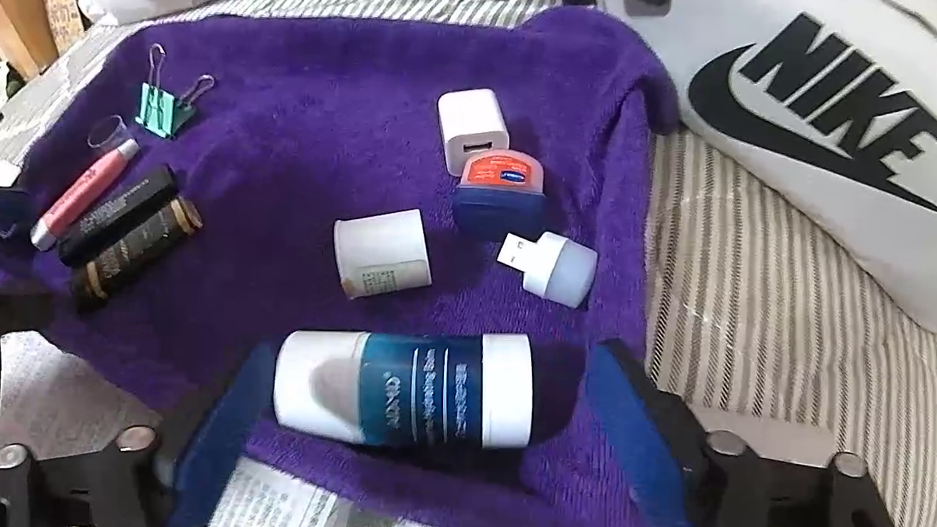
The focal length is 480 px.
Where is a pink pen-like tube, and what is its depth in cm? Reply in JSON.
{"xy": [70, 207], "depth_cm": 21.8}
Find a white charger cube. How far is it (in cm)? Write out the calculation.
Pixel: (471, 123)
Edges: (443, 136), (506, 127)
Size in the image = √((506 − 443)² + (136 − 127)²) = 64 px
Physical size ≈ 2.7 cm
Distance from the camera = focal length × physical size / size in the image = 480 × 2.7 / 64 = 20.2 cm
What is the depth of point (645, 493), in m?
0.070
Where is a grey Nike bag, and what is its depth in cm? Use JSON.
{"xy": [787, 60], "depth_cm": 14.9}
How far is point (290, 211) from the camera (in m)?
0.211
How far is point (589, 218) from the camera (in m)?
0.190
